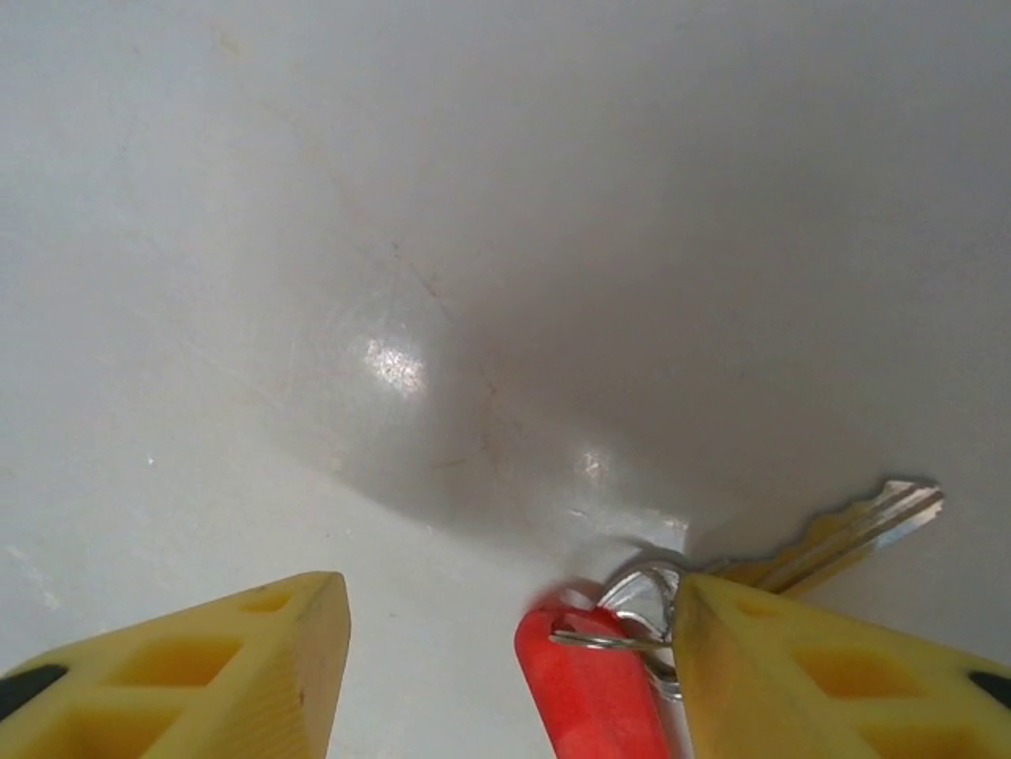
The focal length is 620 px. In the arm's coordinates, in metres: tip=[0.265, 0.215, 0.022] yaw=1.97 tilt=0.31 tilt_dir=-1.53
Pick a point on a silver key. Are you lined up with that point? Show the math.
Silver key: pixel (844, 530)
Going straight down, the gripper lands at: (526, 566)
Offset right in the picture: about 0.044 m
Offset up in the picture: about 0.016 m
Picture right, in the arm's axes = (cos(yaw), sin(yaw)) = (cos(1.97), sin(1.97)) = (-0.389, 0.921)
Picture up, in the arm's axes = (-sin(yaw), cos(yaw)) = (-0.921, -0.389)
Move = offset right * picture right + offset up * picture up = 0.044 * (-0.389, 0.921) + 0.016 * (-0.921, -0.389) = (-0.032, 0.034) m
Goal = tip + move = (0.265, 0.215) + (-0.032, 0.034) = (0.233, 0.249) m
Distance to move = sqrt((-0.032)^2 + 0.034^2) = 0.047 m
Lined up (within 0.02 m)? 0.047 >= 0.02, so no
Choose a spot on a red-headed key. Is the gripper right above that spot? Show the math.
Red-headed key: pixel (591, 696)
Going straight down, the gripper lands at: (526, 566)
Offset right in the picture: about 0.012 m
Offset up in the picture: about -0.019 m
Picture right, in the arm's axes = (cos(yaw), sin(yaw)) = (cos(1.97), sin(1.97)) = (-0.389, 0.921)
Picture up, in the arm's axes = (-sin(yaw), cos(yaw)) = (-0.921, -0.389)
Move = offset right * picture right + offset up * picture up = 0.012 * (-0.389, 0.921) + (-0.019) * (-0.921, -0.389) = (0.013, 0.018) m
Goal = tip + move = (0.265, 0.215) + (0.013, 0.018) = (0.278, 0.233) m
Distance to move = sqrt(0.013^2 + 0.018^2) = 0.022 m
Lined up (within 0.02 m)? 0.022 >= 0.02, so no
